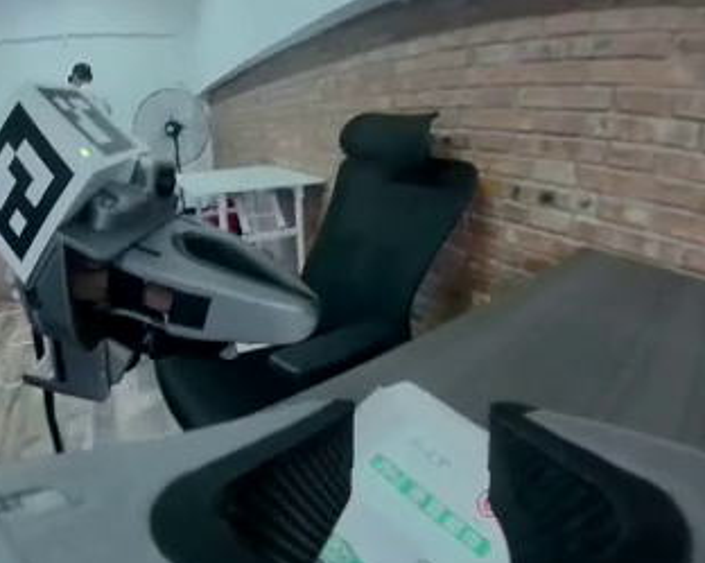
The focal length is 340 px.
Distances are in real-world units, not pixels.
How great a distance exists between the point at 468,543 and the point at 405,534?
0.03m

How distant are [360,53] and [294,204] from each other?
2.477 ft

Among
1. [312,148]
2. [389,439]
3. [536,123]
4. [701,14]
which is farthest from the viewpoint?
[312,148]

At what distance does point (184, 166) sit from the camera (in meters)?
3.50

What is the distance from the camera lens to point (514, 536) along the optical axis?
89 mm

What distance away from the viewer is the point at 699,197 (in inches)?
16.65

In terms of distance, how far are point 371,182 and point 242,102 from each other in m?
2.17

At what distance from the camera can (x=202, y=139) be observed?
3498mm

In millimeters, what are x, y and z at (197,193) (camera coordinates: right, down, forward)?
(-680, -364, 1425)

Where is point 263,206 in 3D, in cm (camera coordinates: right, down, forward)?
(-43.0, -34.5, 160.0)

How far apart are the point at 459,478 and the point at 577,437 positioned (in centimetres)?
14.3

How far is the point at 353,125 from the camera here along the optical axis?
0.99 m

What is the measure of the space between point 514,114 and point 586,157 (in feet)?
0.74

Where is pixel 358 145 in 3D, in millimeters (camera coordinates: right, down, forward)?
(8, -412, 990)

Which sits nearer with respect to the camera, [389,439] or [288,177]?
[389,439]

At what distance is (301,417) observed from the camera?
0.10 meters

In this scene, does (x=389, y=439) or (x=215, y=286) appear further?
(x=389, y=439)

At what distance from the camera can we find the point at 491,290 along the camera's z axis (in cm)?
94.0

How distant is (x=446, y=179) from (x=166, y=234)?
0.79m

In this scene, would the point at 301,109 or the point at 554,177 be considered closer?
the point at 554,177

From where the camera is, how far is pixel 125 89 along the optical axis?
304.6cm

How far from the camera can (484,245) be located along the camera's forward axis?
0.92 m

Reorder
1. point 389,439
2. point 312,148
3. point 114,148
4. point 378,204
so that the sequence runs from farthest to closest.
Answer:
point 312,148 > point 378,204 > point 389,439 > point 114,148
